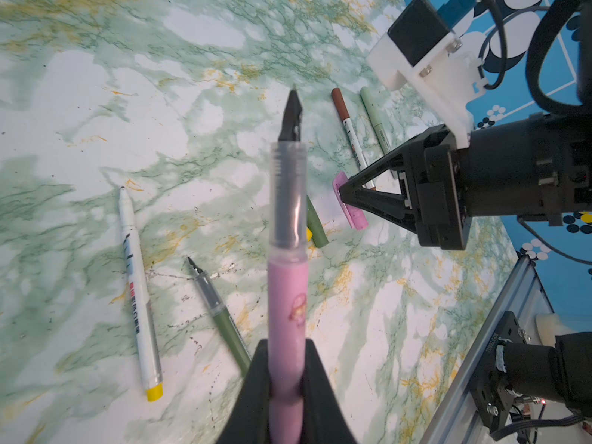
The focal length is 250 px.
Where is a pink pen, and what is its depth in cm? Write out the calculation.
Location: (282, 341)
Edges: (267, 269), (307, 269)
Size in the image = 307 - 267 = 40 px
True size ≈ 1.1 cm
Distance from the camera = focal length × true size / size in the image = 250 × 1.1 / 40 = 6.9 cm
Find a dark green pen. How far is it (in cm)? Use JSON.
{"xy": [217, 309], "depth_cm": 18.5}
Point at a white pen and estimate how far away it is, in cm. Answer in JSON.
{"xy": [147, 349], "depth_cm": 15.6}
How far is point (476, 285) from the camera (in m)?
0.415
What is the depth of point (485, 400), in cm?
32.8
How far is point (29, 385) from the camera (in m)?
0.133
